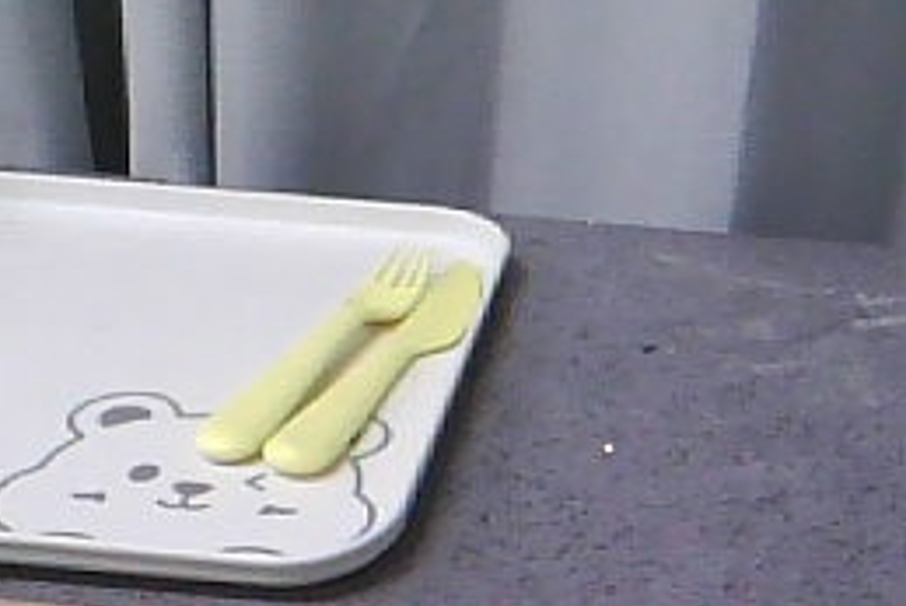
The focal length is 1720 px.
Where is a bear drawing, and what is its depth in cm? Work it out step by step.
Position in the image: (124, 481)
Opposite edges: (40, 459), (361, 491)
Apparent size = √((361 − 40)² + (491 − 459)²) = 323 px
Actual size ≈ 10.0 cm
Distance from the camera = focal length × actual size / apparent size = 1720 × 10.0 / 323 = 53.3 cm
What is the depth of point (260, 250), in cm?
67.2
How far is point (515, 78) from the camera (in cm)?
74.0
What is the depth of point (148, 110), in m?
0.736
